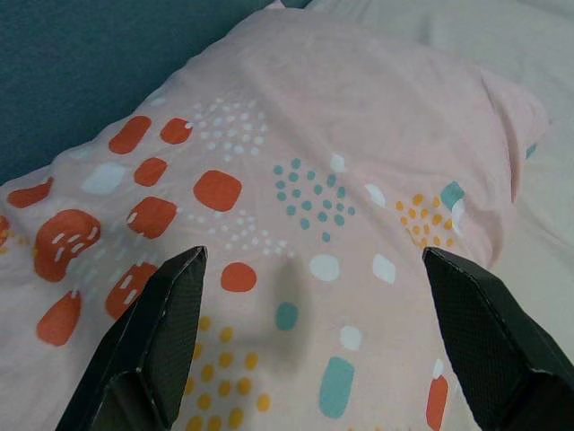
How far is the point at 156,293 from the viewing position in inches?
3.32

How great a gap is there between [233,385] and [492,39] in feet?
2.126

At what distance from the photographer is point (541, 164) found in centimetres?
44.1

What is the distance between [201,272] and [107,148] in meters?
0.183

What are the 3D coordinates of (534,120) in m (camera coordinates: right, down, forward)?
(0.266, -0.098, 0.390)

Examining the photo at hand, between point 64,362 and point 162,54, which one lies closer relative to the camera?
point 64,362

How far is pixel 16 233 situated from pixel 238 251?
0.431 feet

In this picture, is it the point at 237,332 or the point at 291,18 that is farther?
the point at 291,18

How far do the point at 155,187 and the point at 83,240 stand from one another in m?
0.051

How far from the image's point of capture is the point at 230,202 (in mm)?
230

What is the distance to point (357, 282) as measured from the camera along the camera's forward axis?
221mm

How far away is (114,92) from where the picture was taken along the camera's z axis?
0.330 metres

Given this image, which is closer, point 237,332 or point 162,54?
point 237,332

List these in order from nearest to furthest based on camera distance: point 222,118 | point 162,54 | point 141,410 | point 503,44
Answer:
point 141,410
point 222,118
point 162,54
point 503,44

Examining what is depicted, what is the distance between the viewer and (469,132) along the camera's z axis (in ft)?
1.034

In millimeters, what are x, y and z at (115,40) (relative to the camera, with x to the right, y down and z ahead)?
(-144, -144, 308)

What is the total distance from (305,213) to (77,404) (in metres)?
0.183

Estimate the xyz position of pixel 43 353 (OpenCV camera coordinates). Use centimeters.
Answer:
(-12.2, 7.1, 18.4)

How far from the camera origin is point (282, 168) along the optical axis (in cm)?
25.1

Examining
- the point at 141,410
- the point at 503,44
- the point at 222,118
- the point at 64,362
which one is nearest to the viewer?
the point at 141,410

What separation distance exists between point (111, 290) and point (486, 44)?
25.10 inches

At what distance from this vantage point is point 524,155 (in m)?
0.360

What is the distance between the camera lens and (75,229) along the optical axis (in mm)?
213
